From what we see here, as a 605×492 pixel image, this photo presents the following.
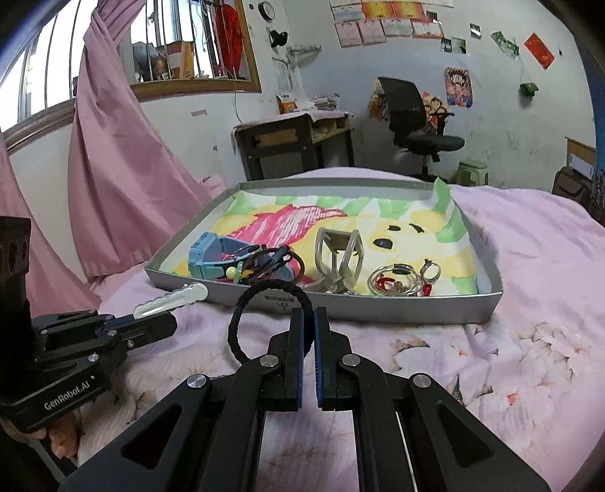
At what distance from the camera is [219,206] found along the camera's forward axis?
35.7 centimetres

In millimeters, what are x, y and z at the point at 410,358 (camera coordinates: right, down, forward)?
(72, 70, 135)

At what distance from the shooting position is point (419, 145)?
133.0cm

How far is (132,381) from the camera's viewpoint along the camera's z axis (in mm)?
109

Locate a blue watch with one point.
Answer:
(208, 261)

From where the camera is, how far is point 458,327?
15.0 cm

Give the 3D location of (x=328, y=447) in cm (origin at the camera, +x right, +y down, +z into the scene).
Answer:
(1.4, 10.9, 9.9)

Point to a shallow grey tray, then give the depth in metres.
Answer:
[378,307], 0.158 metres

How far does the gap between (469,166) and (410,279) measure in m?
1.906

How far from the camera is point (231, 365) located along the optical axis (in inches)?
5.52

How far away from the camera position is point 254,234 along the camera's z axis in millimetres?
302

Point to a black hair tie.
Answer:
(265, 314)

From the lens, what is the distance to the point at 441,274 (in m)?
0.198

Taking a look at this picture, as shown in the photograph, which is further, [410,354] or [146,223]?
[146,223]

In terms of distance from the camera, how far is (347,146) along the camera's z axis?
189.2cm

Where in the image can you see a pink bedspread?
[511, 341]

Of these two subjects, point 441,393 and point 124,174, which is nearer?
point 441,393

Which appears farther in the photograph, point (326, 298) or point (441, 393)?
point (326, 298)

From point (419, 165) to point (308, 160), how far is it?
1356 millimetres

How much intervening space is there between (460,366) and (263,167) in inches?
47.79

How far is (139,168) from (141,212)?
0.133 metres
